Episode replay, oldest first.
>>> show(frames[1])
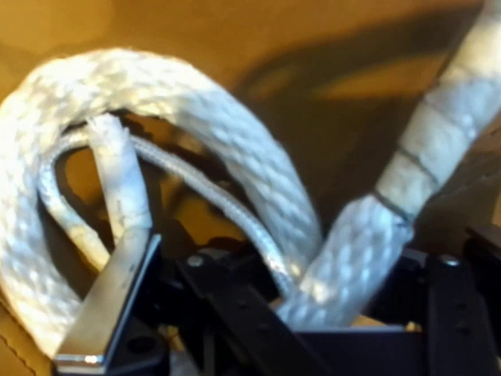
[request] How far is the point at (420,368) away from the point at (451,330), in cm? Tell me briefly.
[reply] Roughly 1.0 cm.
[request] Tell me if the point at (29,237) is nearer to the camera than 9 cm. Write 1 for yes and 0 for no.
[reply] 0
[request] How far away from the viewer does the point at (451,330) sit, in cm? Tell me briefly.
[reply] 8.8 cm, roughly.
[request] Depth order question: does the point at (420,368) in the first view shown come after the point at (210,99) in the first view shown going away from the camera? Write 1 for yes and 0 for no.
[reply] 0
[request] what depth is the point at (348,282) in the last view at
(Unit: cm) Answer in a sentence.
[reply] Its depth is about 12.0 cm.
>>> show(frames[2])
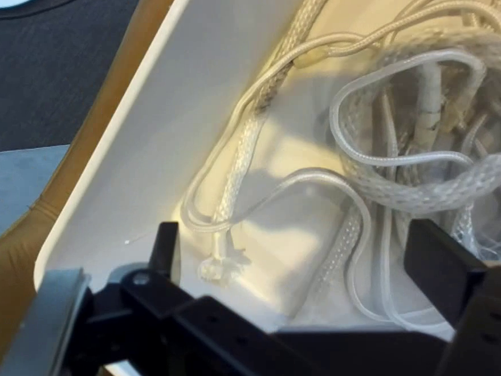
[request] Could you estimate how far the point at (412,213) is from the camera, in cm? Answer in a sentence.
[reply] That's 31.5 cm.
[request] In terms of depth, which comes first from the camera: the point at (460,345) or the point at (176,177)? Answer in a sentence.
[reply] That would be the point at (460,345).
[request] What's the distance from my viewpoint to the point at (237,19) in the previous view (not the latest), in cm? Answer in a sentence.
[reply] The point at (237,19) in the previous view (not the latest) sits about 12.9 cm away.
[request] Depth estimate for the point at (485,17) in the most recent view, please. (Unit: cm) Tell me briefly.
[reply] Around 28.9 cm.
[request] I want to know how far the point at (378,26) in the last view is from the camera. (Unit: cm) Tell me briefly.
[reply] Approximately 30.4 cm.
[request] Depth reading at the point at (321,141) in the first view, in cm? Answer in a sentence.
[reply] I'd estimate 13.8 cm.
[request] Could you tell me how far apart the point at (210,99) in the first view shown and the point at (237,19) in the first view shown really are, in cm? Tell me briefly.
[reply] Approximately 2.8 cm.
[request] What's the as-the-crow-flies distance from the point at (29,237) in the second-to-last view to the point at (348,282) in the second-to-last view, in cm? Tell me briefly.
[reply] Somewhere around 9.7 cm.
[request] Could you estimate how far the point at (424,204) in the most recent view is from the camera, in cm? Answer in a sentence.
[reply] Its depth is about 30.4 cm.
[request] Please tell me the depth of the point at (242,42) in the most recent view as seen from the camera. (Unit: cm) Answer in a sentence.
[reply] The point at (242,42) in the most recent view sits about 27.3 cm away.
